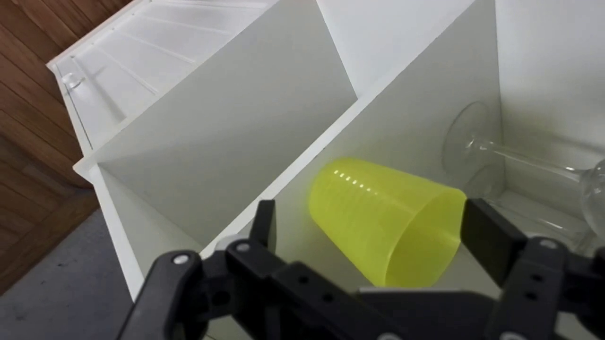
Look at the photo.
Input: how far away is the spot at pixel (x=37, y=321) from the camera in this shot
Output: ~51.6 in
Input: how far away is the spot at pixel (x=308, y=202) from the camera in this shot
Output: ~10.0 in
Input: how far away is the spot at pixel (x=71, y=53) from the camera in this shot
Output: ~37.6 in
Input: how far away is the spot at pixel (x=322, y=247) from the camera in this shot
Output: ~11.1 in
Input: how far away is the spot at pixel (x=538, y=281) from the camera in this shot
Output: ~3.5 in
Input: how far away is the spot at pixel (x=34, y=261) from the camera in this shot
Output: ~48.3 in
